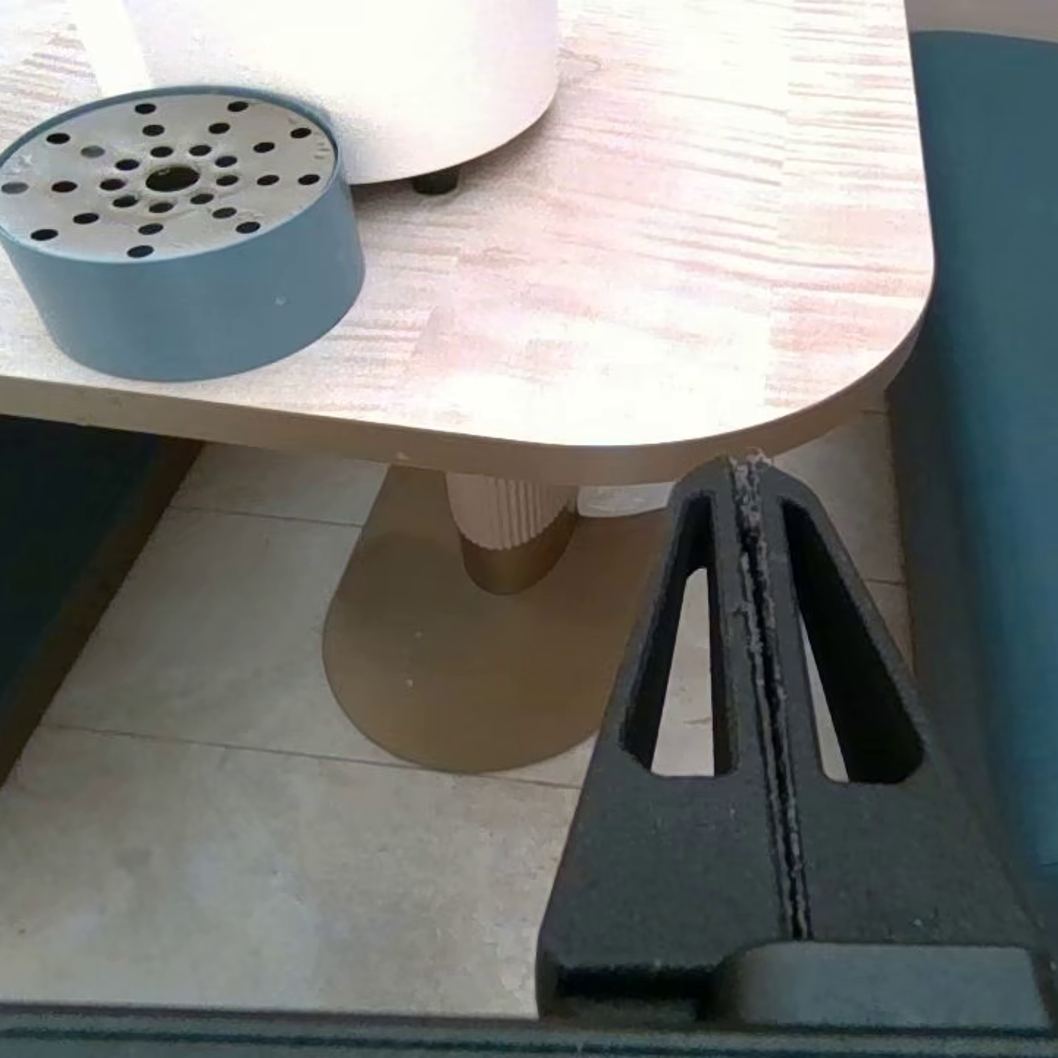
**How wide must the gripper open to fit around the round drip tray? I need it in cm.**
11.2

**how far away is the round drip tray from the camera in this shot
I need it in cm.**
31.6

